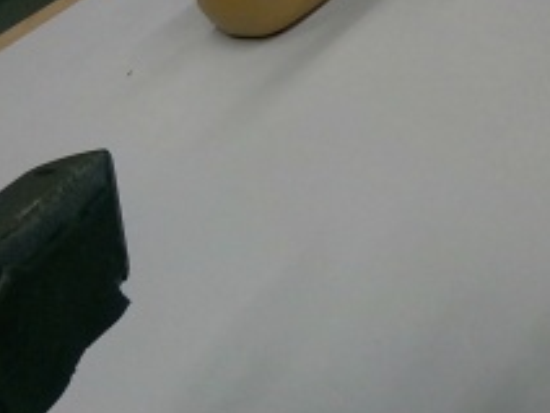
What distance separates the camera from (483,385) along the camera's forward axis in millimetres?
136

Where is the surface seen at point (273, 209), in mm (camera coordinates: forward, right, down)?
(207, 0, 1)

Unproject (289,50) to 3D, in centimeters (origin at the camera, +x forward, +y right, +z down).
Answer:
(28.3, 0.8, -7.8)

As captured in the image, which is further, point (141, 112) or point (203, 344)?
point (141, 112)

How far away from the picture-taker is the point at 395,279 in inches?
6.59

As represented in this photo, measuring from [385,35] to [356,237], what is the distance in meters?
0.125

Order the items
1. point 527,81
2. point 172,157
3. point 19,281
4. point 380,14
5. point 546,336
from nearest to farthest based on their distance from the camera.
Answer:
point 19,281 < point 546,336 < point 527,81 < point 172,157 < point 380,14

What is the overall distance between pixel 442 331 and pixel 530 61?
127mm

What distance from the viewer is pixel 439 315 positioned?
15.4 centimetres

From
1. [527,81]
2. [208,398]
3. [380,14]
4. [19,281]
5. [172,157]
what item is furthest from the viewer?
[380,14]

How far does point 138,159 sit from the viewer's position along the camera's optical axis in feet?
0.854

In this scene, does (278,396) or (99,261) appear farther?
(278,396)

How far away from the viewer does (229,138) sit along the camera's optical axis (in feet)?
0.813

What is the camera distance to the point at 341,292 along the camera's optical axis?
0.171 m

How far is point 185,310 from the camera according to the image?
7.42 inches

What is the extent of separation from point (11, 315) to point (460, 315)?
0.115 meters

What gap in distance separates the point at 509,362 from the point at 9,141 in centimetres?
27.6

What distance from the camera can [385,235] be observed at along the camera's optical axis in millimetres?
181

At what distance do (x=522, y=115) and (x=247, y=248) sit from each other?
0.110 metres

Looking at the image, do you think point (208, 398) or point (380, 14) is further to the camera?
point (380, 14)

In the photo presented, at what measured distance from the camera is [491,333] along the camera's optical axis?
0.144m

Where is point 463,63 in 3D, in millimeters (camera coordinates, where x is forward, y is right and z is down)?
(229, 80, -60)
